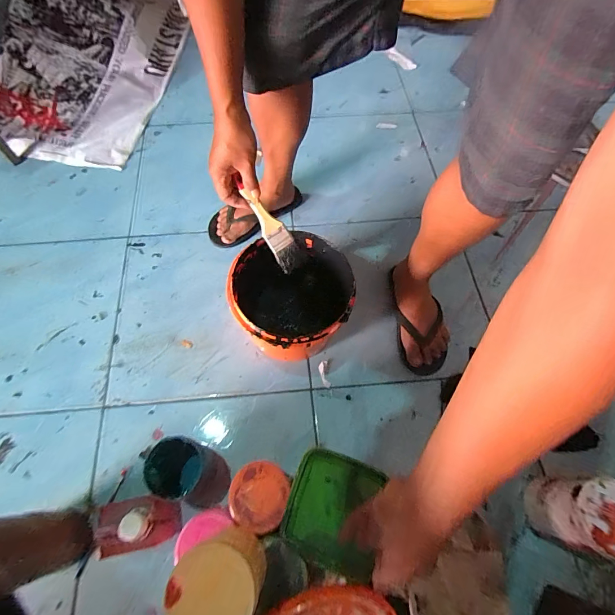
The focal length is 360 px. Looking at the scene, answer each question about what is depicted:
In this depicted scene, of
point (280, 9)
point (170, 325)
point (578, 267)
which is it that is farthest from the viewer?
point (170, 325)

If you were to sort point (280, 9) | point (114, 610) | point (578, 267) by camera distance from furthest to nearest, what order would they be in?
point (114, 610) → point (280, 9) → point (578, 267)

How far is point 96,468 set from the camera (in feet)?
2.092

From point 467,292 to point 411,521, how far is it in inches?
24.21

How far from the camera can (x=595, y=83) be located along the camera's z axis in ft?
0.992

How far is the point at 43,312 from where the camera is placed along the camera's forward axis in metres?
0.740

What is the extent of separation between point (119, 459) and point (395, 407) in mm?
517

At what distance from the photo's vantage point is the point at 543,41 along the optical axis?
299 millimetres

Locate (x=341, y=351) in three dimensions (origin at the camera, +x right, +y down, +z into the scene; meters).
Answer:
(0.067, 0.089, 0.746)

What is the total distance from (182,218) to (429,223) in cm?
58.7

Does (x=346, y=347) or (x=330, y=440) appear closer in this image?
(x=330, y=440)

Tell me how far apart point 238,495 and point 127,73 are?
1.190 meters

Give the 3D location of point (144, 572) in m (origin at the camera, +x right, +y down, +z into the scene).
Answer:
(-0.262, 0.421, 0.583)

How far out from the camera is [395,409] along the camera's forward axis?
2.303 ft

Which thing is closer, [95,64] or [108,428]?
[108,428]

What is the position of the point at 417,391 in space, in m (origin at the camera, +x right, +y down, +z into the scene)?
(0.210, 0.160, 0.711)

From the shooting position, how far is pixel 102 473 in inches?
25.07

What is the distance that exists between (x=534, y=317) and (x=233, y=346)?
0.597 m

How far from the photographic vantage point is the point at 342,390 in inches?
28.22

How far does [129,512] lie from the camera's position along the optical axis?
0.511 m

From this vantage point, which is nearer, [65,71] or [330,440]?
[330,440]

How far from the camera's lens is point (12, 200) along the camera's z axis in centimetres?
84.6

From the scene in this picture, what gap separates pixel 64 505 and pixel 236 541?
0.342 meters
